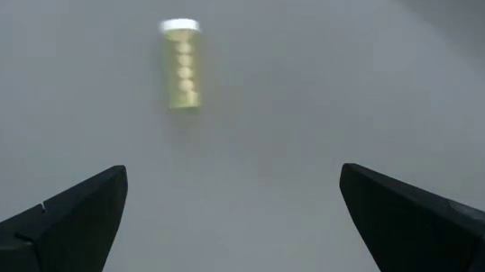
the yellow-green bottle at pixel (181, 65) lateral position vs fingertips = 3.5cm left
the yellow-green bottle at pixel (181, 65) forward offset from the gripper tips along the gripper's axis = 13.1cm
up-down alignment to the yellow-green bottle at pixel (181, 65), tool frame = 2.5cm up
